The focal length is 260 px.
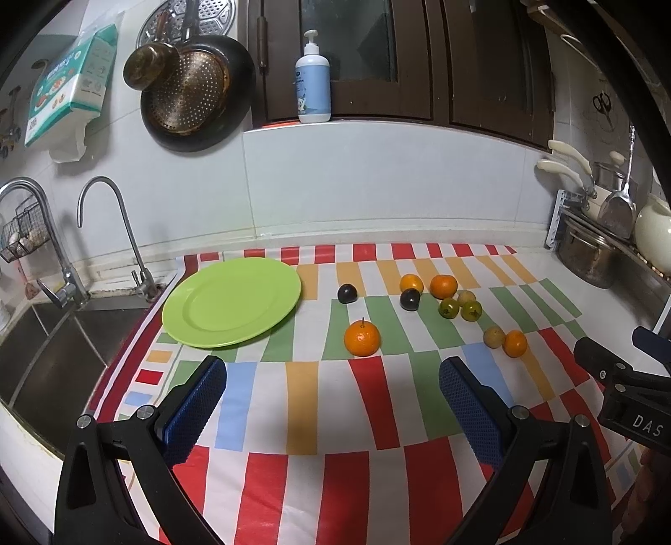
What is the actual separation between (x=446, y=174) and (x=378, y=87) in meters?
0.220

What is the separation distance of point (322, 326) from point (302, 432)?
14.6cm

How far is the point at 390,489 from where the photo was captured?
153 millimetres

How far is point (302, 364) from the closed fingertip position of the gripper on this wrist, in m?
0.156

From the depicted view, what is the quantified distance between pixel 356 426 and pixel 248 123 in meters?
0.501

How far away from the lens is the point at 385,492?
15.2cm

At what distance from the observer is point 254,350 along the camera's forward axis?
291 mm

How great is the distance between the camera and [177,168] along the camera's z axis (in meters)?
0.385

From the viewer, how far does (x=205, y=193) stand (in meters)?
0.421

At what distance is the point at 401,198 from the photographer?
0.459m

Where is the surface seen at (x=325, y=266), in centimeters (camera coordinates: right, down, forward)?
(-1.3, -3.2, 45.4)

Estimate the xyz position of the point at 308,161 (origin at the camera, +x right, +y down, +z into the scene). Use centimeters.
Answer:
(-4.2, -21.3, 41.0)

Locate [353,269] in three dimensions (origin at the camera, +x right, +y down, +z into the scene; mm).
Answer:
(37, -27, 444)

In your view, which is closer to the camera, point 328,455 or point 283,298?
point 328,455

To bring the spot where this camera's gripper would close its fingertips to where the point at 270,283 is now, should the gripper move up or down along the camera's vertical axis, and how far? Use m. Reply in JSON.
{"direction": "up", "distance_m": 0.037}

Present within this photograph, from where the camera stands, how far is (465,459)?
0.537 feet

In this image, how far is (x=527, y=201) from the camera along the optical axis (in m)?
0.463

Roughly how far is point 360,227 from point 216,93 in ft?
1.171

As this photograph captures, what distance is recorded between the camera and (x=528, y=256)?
45.8cm

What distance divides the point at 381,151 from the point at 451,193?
0.553 ft

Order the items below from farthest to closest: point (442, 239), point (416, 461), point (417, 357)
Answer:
point (442, 239) > point (417, 357) > point (416, 461)

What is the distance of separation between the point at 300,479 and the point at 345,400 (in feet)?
0.297

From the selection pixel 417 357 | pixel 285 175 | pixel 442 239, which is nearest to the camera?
pixel 417 357

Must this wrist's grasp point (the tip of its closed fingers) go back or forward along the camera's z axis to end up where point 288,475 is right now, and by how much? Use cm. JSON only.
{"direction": "forward", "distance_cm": 3.7}

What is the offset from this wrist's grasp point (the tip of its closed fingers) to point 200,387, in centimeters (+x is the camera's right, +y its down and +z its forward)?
(-4.9, 0.4, -4.9)

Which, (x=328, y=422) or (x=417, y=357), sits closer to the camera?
(x=328, y=422)

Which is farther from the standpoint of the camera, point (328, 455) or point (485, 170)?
point (485, 170)
